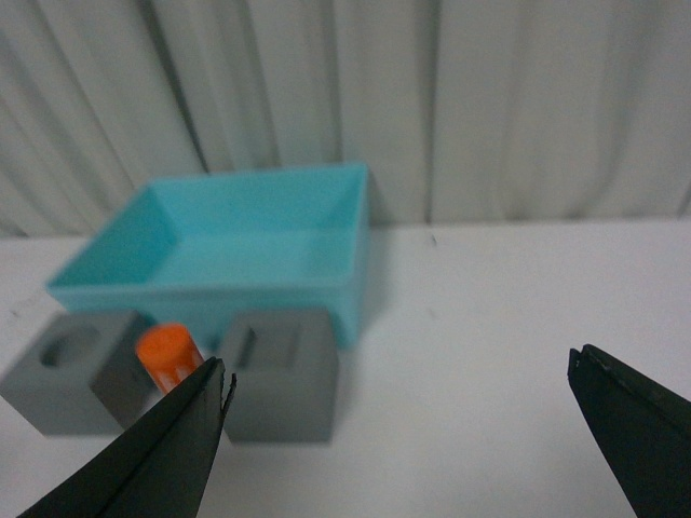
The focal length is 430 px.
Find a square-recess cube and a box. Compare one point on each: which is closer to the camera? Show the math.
Square-recess cube: at (282, 355), depth ≈ 36.5 cm
Box: at (166, 242), depth ≈ 63.1 cm
Depths: 36.5 < 63.1
Answer: square-recess cube
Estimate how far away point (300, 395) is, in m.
0.33
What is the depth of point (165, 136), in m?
0.56
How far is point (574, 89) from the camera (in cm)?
46.6
